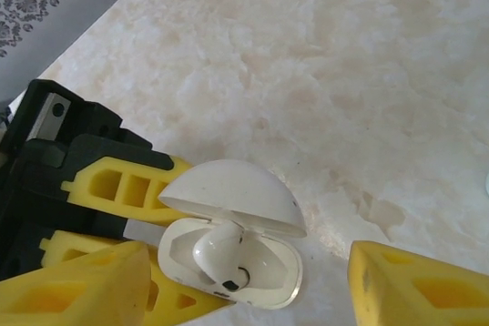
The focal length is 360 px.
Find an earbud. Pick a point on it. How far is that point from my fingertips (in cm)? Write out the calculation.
Where the fingertips would meet: at (249, 259), depth: about 9.3 cm
Earbud: at (217, 249), depth: about 10.8 cm
Ahead = object depth - fingertip depth = 10.8 - 9.3 = 1.5 cm
Right of the fingertips: about -1.0 cm
Down from the fingertips: about 0.3 cm
Distance = sqrt(ahead^2 + right^2 + down^2) = sqrt(1.5^2 + (-1.0)^2 + 0.3^2) = 1.8 cm
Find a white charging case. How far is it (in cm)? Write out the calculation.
Pixel: (221, 190)
Opposite edges: (232, 160), (232, 300)
Size in the image = 300 - 160 = 140 px
Physical size: about 4.1 cm
Depth = focal length * physical size / size in the image = 360 * 4.1 / 140 = 10.5 cm
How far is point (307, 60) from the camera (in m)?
0.399
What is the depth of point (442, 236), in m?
0.283
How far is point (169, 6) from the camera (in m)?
0.529
